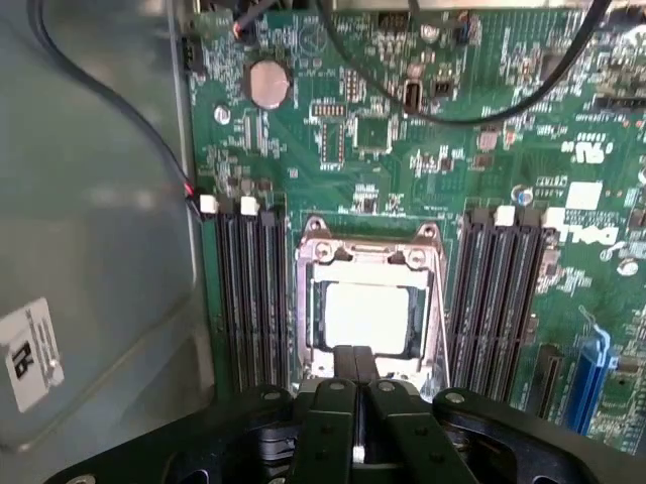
Distance of the spot at pixel x=220, y=236 from the lens?
approximately 8.3 inches
Which is further off, the spot at pixel x=442, y=339 or the spot at pixel x=140, y=266?
the spot at pixel x=442, y=339
How far from the camera would you say the spot at pixel x=337, y=229 is?
approximately 8.1 inches
what is distance of the spot at pixel x=499, y=82 to the camera
approximately 6.7 inches
Along the viewing direction, how far away is the spot at pixel x=294, y=218?
approximately 8.2 inches
Tell me how far into the scene the spot at pixel x=620, y=46 sits, measured from the camera.
approximately 6.3 inches
